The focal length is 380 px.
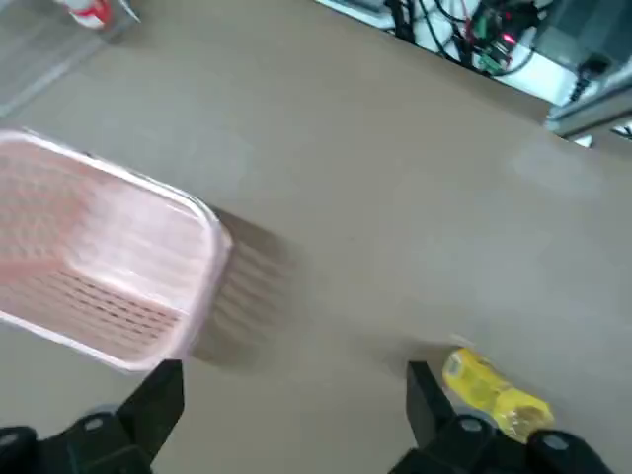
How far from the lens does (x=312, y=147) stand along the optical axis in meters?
0.57

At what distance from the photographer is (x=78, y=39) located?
1.833 feet

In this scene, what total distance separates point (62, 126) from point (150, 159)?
141 mm

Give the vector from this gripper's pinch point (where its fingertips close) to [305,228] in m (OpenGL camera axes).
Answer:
(-0.010, 0.071, -0.413)

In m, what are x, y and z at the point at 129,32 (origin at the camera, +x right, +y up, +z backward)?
(-0.278, 0.312, -0.563)

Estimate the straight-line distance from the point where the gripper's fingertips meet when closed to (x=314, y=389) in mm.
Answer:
452

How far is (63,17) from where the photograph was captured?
21.92 inches

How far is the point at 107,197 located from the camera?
0.56 metres

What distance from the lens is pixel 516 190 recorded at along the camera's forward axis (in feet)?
1.86

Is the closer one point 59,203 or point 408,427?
point 59,203

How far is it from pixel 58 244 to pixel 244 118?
32.7 centimetres

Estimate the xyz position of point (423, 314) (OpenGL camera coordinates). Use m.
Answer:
(0.157, -0.108, -0.572)

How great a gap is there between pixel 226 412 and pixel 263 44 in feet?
1.81

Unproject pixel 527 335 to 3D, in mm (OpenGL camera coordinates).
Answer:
(316, -140, -572)

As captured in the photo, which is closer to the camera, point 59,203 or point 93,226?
point 59,203

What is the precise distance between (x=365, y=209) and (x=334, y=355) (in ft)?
0.73

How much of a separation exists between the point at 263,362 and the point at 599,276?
1.708ft

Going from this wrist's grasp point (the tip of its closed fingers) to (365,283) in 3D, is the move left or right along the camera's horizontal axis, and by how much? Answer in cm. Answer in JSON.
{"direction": "right", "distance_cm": 8.0}

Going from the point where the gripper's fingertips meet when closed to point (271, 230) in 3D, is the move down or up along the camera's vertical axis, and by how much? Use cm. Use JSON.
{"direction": "up", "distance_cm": 6.8}

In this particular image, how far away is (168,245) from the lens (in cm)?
56.4

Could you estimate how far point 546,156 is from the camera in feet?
1.85

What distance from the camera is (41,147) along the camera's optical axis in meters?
0.40

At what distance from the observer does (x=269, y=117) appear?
565 mm

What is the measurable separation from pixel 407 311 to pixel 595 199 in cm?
32.7
